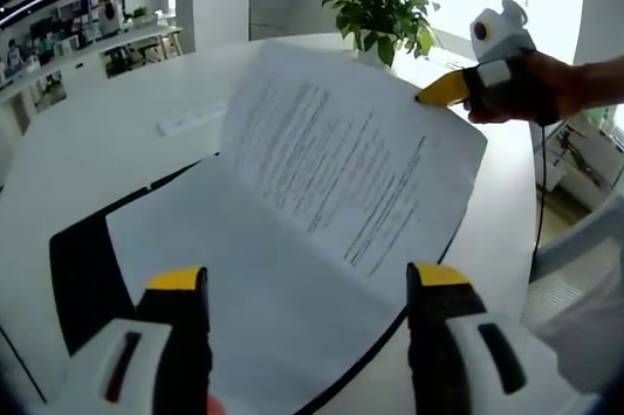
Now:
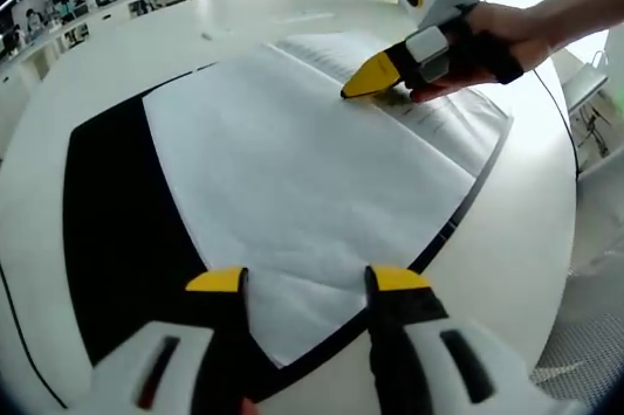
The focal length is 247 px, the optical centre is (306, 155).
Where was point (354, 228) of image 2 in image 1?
[280, 363]
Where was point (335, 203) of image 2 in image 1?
[265, 344]
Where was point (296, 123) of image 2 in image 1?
[235, 265]
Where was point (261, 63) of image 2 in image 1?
[206, 183]
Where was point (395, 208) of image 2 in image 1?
[315, 346]
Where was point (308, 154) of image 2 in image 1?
[244, 299]
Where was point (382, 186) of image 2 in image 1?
[305, 327]
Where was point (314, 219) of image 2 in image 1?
[249, 356]
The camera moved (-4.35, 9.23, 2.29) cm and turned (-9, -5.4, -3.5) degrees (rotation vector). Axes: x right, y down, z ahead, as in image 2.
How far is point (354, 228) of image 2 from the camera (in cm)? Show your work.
In image 1: (280, 363)
Lens distortion: too large to triangulate
Estimated depth: about 14.2 cm
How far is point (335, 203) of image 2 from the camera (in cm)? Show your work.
In image 1: (265, 344)
Lens distortion: too large to triangulate
Estimated depth: about 15.3 cm
